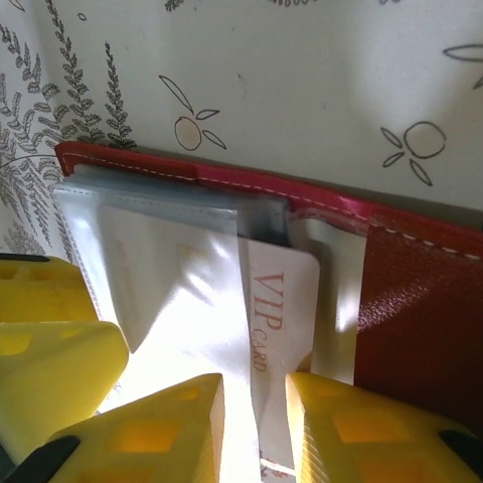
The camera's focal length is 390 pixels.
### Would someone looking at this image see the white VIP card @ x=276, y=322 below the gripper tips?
no

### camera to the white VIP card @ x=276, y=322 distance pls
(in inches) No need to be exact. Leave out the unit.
3

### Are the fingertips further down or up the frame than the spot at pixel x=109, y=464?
up

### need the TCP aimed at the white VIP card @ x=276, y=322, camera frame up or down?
up

